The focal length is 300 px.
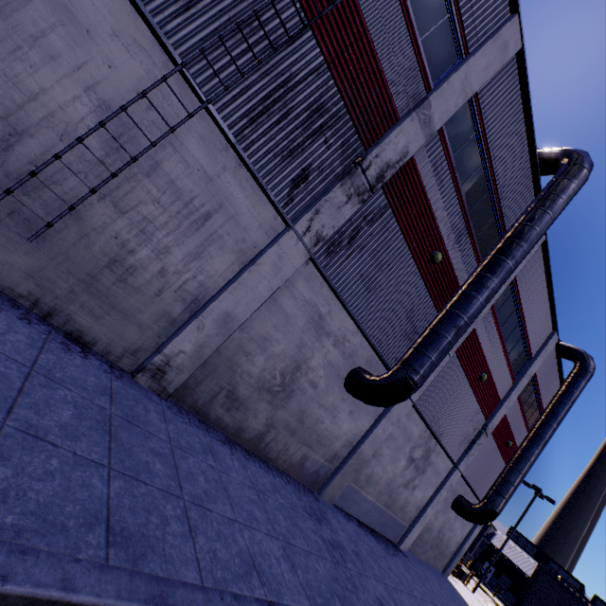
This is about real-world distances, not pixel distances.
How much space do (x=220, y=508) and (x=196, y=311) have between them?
12.8 feet

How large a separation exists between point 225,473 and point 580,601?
12.4m

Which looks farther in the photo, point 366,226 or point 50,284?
point 366,226

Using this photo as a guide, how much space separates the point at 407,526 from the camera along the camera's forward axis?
15.4 meters

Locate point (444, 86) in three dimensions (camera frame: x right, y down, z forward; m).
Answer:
(4.01, -6.13, 8.59)

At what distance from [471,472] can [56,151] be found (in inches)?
883

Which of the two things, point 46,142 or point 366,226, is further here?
point 366,226

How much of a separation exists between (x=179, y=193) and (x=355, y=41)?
553 centimetres

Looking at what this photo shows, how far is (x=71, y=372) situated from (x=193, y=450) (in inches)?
104

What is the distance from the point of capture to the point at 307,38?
21.5 ft

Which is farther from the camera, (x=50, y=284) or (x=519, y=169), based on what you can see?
(x=519, y=169)

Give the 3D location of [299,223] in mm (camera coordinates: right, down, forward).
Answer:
(-81, -1942, 7441)

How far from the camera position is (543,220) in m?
10.3

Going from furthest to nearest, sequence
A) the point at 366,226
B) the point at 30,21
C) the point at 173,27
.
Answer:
1. the point at 366,226
2. the point at 173,27
3. the point at 30,21

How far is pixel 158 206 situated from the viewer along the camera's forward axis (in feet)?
19.7

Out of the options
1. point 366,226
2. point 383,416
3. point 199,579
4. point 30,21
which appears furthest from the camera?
point 383,416

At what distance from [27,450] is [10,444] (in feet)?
0.54

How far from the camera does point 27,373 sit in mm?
4004

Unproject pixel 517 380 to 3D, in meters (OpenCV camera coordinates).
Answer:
(12.20, 4.39, 17.23)

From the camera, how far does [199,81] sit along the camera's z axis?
579 centimetres

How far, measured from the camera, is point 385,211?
29.6 ft

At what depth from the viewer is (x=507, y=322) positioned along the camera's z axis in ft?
49.6

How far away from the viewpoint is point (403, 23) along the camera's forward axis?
7.64 m
